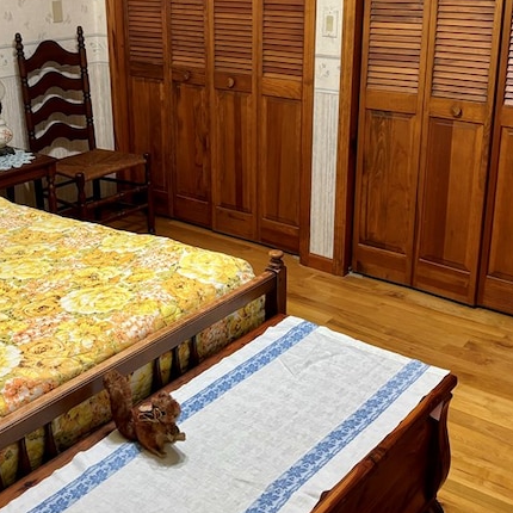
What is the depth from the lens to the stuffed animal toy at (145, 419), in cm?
166.5
